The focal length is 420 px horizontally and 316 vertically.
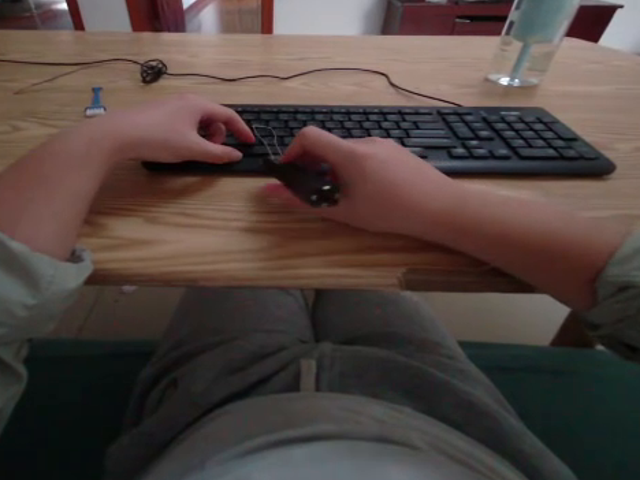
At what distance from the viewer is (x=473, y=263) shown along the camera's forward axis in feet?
0.968

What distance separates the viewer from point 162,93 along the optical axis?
49.4 cm

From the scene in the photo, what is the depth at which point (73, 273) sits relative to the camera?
24.5 centimetres

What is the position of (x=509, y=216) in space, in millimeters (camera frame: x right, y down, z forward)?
(110, -20, 267)

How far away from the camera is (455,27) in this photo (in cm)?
209.1

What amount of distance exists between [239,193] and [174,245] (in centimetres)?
7.9

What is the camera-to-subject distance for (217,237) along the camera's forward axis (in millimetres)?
304

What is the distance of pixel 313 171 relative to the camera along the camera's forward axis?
0.928 ft

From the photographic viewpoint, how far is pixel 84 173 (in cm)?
25.5

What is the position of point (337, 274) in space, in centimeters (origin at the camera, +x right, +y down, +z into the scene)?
(1.0, 2.7, 29.6)

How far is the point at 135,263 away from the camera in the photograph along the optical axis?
0.953ft

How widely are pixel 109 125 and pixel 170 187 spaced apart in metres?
0.092

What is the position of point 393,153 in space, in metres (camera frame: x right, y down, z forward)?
(0.049, -0.074, 0.277)

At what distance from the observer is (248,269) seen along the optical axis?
0.293 metres
